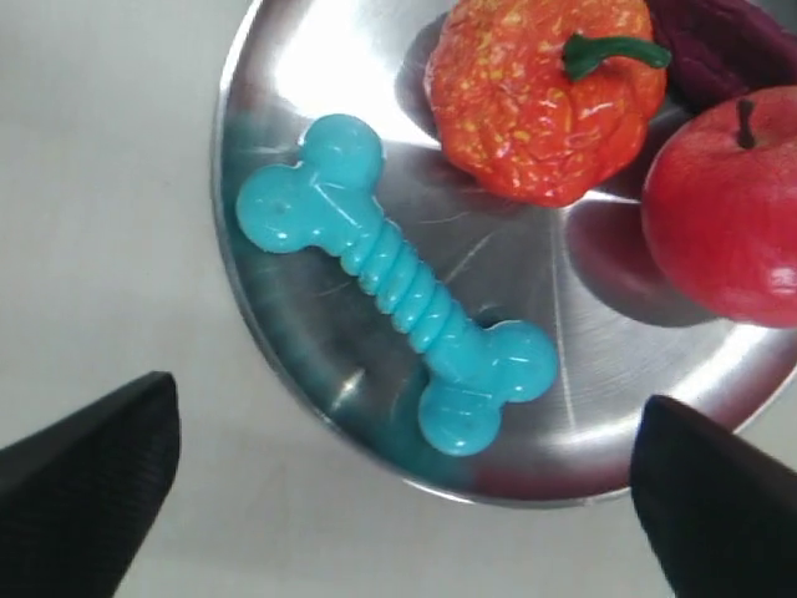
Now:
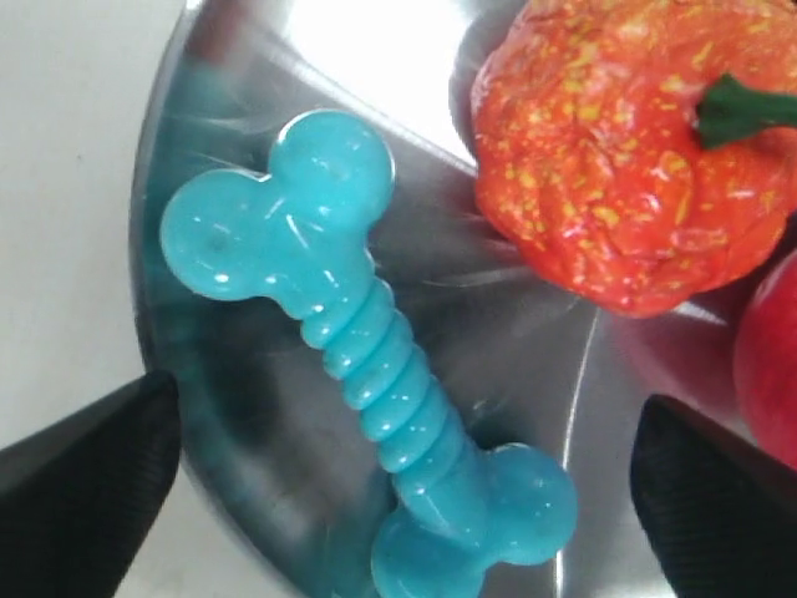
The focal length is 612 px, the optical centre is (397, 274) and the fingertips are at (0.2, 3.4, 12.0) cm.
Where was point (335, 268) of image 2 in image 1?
[356, 215]
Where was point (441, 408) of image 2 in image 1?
[446, 299]
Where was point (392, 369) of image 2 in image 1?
[406, 277]
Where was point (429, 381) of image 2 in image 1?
[434, 283]
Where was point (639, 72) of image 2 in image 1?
[521, 44]
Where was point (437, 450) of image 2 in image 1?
[448, 328]
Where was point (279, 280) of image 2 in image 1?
[321, 232]
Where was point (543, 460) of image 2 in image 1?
[528, 325]
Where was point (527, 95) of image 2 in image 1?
[457, 72]
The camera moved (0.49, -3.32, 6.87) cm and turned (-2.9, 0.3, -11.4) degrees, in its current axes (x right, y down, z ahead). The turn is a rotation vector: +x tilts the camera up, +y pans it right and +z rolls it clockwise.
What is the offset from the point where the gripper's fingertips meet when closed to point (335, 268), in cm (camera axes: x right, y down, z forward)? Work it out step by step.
In image 1: (356, 215)
Lens distortion: small
Corrected for the turn = (356, 215) rotated by (2.9, -0.3, 11.4) degrees = (368, 176)
Parallax in y = 176 - 268 = -92 px
Pixels from centre = 176 - 274 = -98 px
Depth = (focal length · move down - pixels from centre · move ahead) / parallax = (612 · (-3.32) - (-98) · 6.87) / (-92) = (-2031.84 - (-673.26)) / (-92) = -1358.58 / (-92) = 14.8 cm
Right of the camera = (x - centre x) · depth / focal length = (335 - 397) · 14.8 / 612 = -1.5 cm
Down from the camera = (y - centre y) · depth / focal length = (268 - 274) · 14.8 / 612 = -0.1 cm
Offset = (right, down, depth) - fingertips = (-1.5, -0.1, 14.8) - (0.2, 3.4, 12.0) = (-1.7, -3.5, 2.8) cm
Is that point where the fingertips would close? no
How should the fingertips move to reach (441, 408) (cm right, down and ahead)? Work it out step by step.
In image 1: (446, 299)
Lens distortion: small
Corrected for the turn = (446, 299) rotated by (2.9, -0.3, 11.4) degrees = (440, 277)
Parallax in y = 277 - 408 = -131 px
Pixels from centre = 277 - 274 = 3 px
Depth = (focal length · move down - pixels from centre · move ahead) / parallax = (612 · (-3.32) - 3 · 6.87) / (-131) = (-2031.84 - 20.61) / (-131) = -2052.45 / (-131) = 15.7 cm
Right of the camera = (x - centre x) · depth / focal length = (441 - 397) · 15.7 / 612 = 1.1 cm
Down from the camera = (y - centre y) · depth / focal length = (408 - 274) · 15.7 / 612 = 3.4 cm
Offset = (right, down, depth) - fingertips = (1.1, 3.4, 15.7) - (0.2, 3.4, 12.0) = (0.9, 0.0, 3.7) cm
Is that point where the fingertips would close? no
